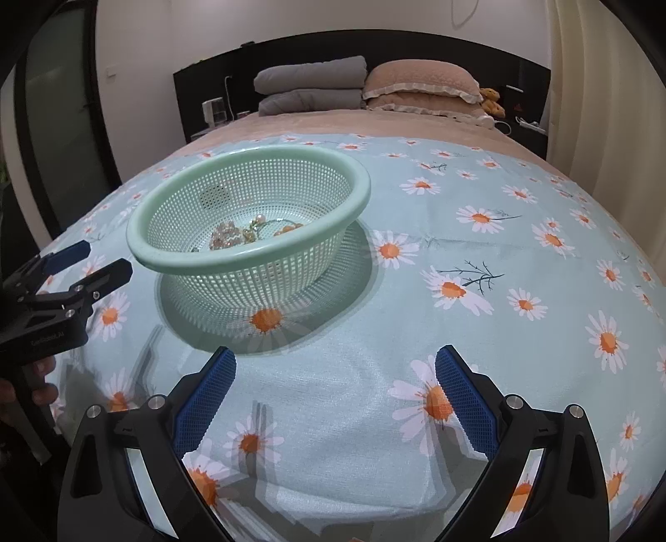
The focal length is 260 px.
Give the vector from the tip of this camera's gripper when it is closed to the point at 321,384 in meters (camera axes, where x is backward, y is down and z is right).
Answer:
(-0.016, 0.027, -0.007)

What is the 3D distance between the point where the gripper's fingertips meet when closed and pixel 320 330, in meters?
0.044

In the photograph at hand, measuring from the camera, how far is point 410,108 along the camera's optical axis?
111.8 cm

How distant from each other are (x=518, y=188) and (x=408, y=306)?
1.152ft

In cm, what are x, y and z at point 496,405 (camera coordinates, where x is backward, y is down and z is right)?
(-6.3, 4.2, 5.4)

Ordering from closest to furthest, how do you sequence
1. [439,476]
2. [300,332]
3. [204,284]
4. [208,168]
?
[439,476], [204,284], [300,332], [208,168]

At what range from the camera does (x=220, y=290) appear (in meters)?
0.154

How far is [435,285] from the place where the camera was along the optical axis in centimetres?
20.0

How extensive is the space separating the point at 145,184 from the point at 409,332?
0.703 m

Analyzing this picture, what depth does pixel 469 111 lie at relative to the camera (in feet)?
3.283

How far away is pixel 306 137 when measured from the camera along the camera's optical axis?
0.582m

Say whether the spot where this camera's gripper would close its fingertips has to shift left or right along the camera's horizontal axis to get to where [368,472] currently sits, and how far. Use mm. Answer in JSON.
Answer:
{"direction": "right", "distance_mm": 18}

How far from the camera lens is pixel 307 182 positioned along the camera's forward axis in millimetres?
272

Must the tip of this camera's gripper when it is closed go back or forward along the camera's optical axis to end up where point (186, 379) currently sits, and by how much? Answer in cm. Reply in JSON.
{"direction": "back", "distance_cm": 5.1}

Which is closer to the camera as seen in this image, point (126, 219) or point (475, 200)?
point (475, 200)

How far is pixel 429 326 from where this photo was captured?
169 mm

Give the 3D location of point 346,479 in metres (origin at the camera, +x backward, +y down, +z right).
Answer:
(-0.106, 0.108, 0.008)

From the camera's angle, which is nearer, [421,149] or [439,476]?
[439,476]

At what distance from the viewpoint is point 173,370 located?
6.05 inches

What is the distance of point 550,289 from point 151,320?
0.372 metres

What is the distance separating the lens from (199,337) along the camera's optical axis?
0.172 meters

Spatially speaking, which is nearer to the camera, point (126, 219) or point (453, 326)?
point (453, 326)

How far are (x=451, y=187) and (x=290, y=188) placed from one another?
0.230m

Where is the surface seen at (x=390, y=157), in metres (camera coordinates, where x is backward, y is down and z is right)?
(-0.429, -0.223, 0.109)

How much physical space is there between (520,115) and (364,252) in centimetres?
186.9

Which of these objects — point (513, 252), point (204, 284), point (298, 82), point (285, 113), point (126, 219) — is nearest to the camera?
point (204, 284)

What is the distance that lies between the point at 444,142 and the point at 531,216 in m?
0.386
